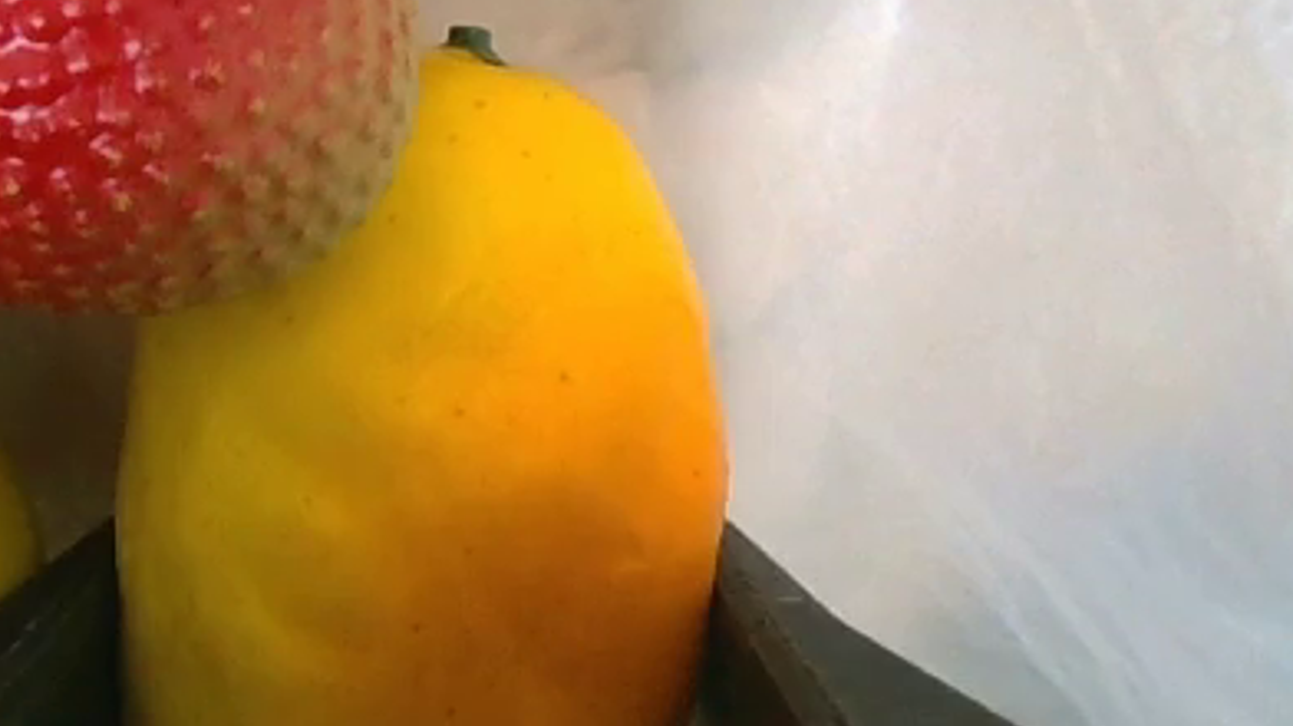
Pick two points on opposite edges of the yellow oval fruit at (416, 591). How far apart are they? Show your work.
True size ≈ 5.3 cm
Opposite edges: (122, 557), (702, 625)
Size in the image = √((702 − 122)² + (625 − 557)²) = 584 px
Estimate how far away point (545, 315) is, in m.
0.105
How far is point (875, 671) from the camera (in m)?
0.101
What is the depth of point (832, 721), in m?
0.094
